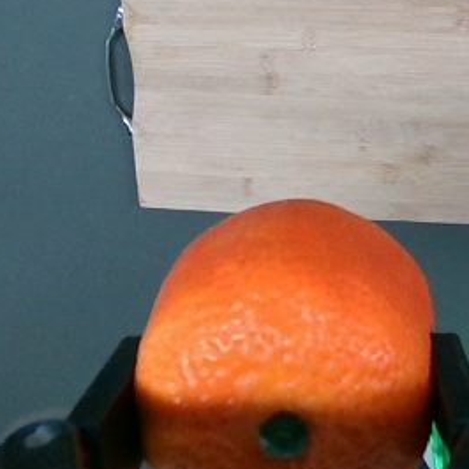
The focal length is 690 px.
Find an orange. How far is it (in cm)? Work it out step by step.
Position in the image: (284, 371)
Edges: (136, 366), (429, 376)
Size in pixels = √((429 − 136)² + (376 − 366)²) = 293 px
Real size ≈ 5.9 cm
Depth = focal length × real size / size in pixels = 690 × 5.9 / 293 = 13.9 cm
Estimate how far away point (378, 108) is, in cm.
55.7
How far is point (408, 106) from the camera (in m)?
0.56
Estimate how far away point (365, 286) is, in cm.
14.1
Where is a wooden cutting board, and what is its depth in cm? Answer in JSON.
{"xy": [348, 67], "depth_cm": 54.7}
